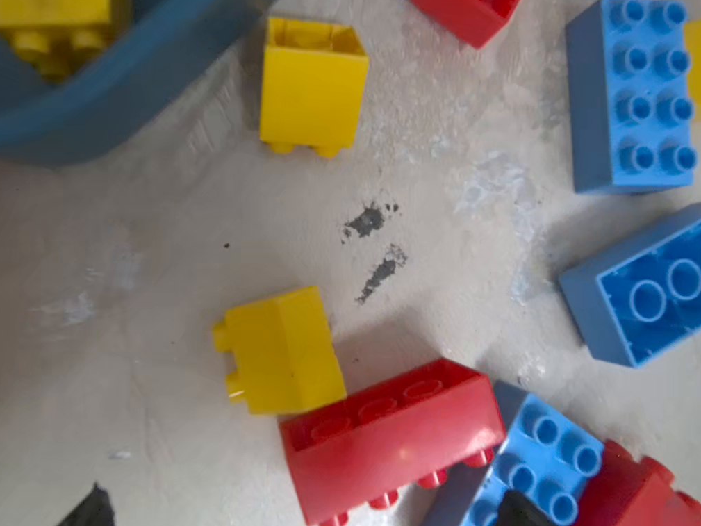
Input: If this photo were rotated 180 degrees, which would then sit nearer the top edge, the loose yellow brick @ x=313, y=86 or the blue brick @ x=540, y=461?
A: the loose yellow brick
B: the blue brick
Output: B
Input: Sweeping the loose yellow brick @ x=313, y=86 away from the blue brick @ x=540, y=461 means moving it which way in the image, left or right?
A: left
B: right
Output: A
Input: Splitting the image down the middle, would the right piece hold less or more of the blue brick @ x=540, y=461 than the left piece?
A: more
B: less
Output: A
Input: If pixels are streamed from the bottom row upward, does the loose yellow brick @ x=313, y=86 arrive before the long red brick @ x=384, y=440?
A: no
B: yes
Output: A
